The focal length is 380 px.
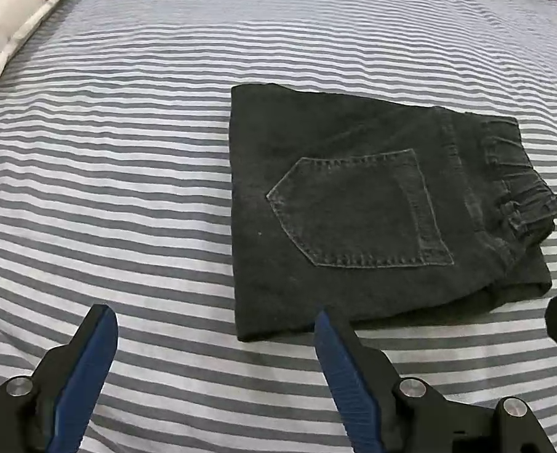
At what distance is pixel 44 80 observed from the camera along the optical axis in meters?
0.420

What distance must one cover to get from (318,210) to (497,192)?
6.50 inches

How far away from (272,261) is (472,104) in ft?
1.126

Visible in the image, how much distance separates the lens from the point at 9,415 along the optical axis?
5.6 cm

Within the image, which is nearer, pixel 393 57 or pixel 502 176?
pixel 502 176

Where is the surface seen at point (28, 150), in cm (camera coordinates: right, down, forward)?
(-26.7, -8.2, 33.8)

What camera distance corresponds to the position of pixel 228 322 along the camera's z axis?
0.834 feet

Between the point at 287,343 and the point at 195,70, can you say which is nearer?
the point at 287,343

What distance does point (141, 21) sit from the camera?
1.701ft

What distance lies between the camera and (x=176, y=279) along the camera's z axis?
10.61 inches

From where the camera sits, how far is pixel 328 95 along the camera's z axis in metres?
0.358

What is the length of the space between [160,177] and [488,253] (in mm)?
285

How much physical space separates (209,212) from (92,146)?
155 millimetres

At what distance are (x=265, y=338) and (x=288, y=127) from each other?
0.188 metres

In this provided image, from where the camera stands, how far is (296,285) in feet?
0.865

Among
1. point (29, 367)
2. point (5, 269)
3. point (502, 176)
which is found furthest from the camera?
point (502, 176)

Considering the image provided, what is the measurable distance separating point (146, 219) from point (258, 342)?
13.8 cm

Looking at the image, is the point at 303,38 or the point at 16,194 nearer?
the point at 16,194

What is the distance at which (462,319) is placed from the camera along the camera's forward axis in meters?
0.261

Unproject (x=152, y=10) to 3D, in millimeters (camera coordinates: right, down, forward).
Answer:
(-204, -373, 548)

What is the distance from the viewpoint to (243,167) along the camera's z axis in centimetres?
31.2

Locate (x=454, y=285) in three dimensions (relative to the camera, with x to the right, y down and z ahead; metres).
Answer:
(0.131, 0.043, 0.256)

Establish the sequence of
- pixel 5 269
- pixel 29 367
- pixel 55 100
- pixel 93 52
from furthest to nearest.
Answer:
pixel 93 52, pixel 55 100, pixel 5 269, pixel 29 367
